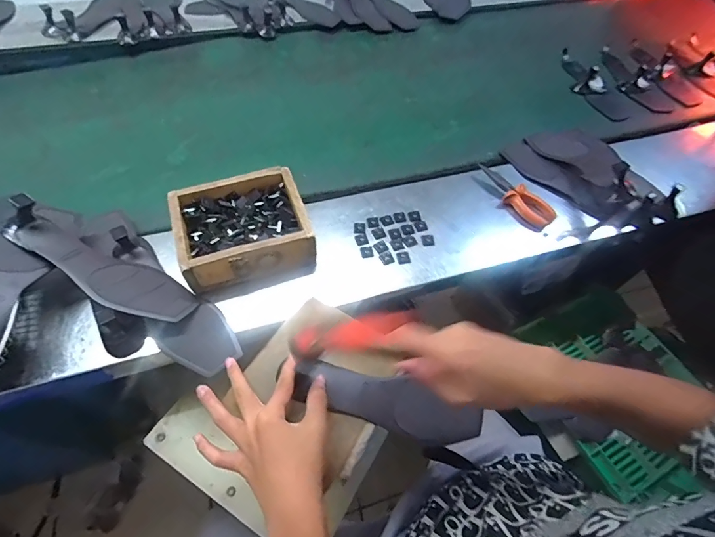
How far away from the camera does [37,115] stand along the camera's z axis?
30.40 inches

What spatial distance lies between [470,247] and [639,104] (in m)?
0.611

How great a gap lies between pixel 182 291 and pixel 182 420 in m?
0.197

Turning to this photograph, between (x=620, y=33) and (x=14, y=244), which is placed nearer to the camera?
(x=14, y=244)

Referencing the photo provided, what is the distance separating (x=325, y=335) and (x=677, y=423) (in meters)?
0.368

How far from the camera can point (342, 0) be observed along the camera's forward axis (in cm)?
101.4

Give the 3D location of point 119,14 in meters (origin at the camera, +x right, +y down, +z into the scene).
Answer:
(-0.516, -0.550, 0.836)

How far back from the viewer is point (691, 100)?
0.916 meters

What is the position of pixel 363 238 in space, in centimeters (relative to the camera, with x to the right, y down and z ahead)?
(0.9, -4.7, 60.4)

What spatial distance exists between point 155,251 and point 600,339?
83.6 cm

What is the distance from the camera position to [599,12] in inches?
41.42

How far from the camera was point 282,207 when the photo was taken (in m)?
0.584

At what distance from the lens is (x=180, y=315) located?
50.4 cm

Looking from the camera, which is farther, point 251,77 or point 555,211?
point 251,77

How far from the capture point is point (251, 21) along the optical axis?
35.92 inches

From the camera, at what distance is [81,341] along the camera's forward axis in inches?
19.80

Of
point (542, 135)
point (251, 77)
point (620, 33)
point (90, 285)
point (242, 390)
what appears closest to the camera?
point (242, 390)

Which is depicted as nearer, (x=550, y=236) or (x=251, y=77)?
(x=550, y=236)

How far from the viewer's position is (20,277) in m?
0.464

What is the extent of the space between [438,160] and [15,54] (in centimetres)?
94.8

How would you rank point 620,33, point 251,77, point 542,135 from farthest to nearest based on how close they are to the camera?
point 620,33
point 251,77
point 542,135

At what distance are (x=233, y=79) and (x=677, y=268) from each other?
3.241ft

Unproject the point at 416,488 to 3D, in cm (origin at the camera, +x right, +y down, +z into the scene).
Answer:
(8.6, 31.7, 55.8)
